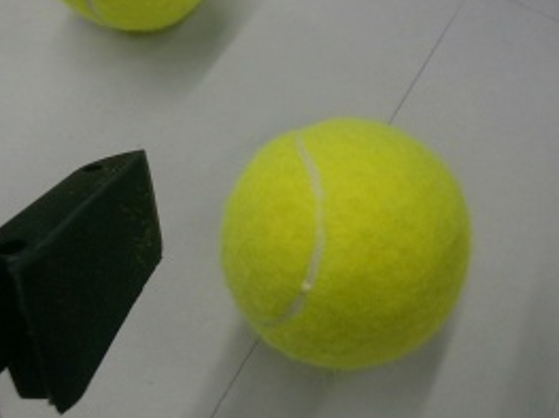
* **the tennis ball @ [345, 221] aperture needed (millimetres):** 60
